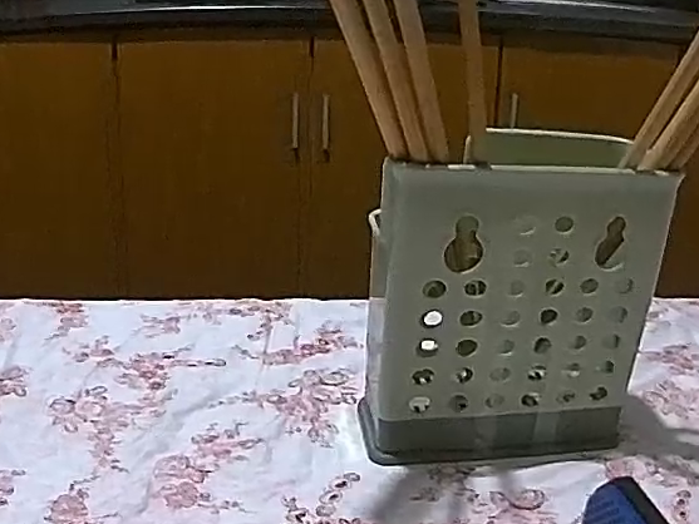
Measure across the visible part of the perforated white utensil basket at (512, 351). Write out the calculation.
True span: about 15.8 cm
Opposite edges: (510, 458), (530, 131)
Span in the image = sqrt((530 - 510)^2 + (458 - 131)^2) = 328 px
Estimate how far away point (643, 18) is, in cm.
150.7
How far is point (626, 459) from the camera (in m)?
0.34
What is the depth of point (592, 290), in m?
0.33
